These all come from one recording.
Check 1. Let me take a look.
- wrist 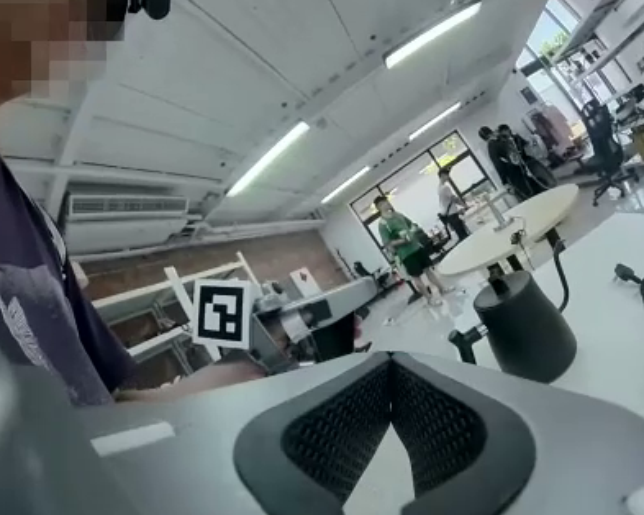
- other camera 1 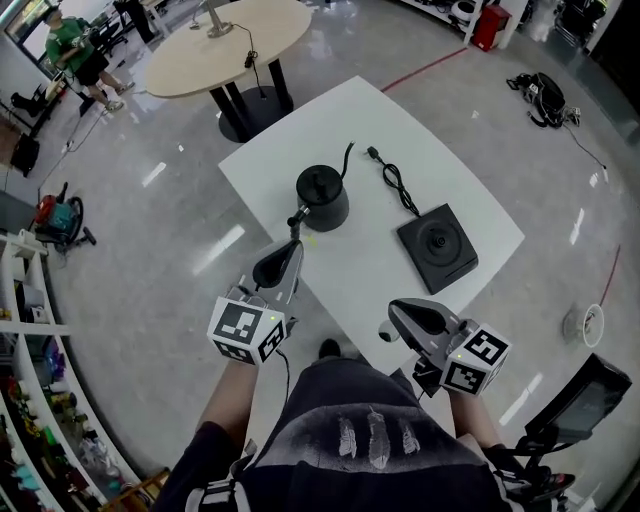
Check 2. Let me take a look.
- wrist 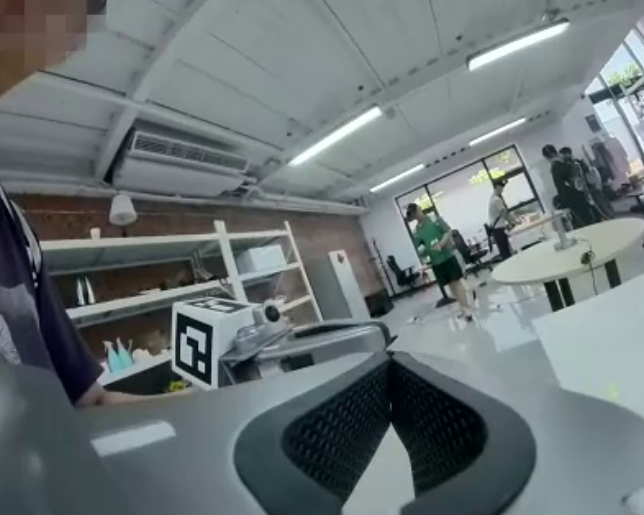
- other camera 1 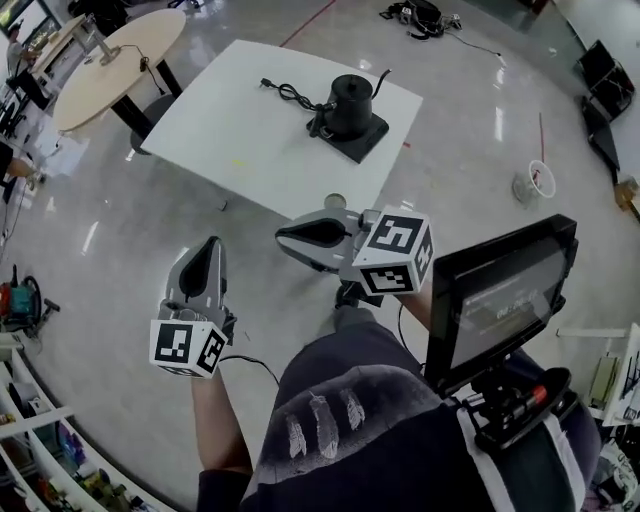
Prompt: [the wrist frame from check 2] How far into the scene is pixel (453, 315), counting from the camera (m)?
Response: The distance from the camera to pixel (453, 315) is 3.15 m.

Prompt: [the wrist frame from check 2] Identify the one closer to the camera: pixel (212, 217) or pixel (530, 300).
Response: In the comparison between pixel (212, 217) and pixel (530, 300), the closer to the camera is pixel (530, 300).

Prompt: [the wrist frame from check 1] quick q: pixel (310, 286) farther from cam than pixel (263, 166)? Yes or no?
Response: yes

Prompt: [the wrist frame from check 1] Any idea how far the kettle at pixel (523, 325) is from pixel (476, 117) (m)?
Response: The distance from the kettle at pixel (523, 325) to pixel (476, 117) is 5.53 m.

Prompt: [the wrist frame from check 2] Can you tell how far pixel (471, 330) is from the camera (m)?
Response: From where the picture was taken, pixel (471, 330) is about 2.45 m away.

